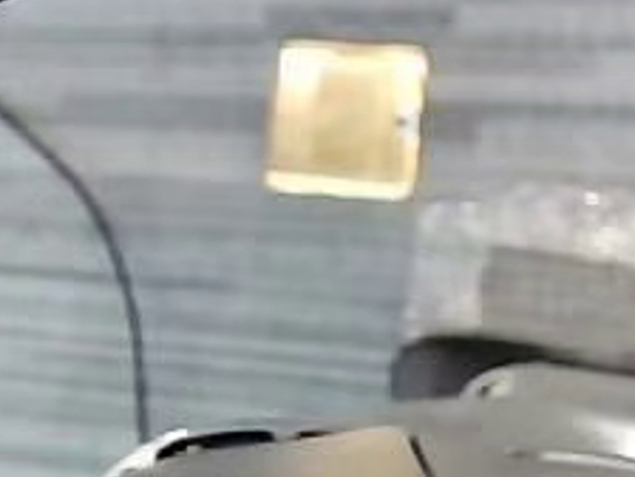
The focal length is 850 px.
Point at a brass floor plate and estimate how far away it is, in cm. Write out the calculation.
Pixel: (347, 106)
Edges: (341, 197), (352, 44)
Size in the image = √((352 - 341)² + (197 - 44)²) = 153 px
True size ≈ 11.4 cm
Depth = focal length × true size / size in the image = 850 × 11.4 / 153 = 63.3 cm
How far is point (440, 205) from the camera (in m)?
0.582
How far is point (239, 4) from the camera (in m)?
0.658
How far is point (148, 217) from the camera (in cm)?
63.6
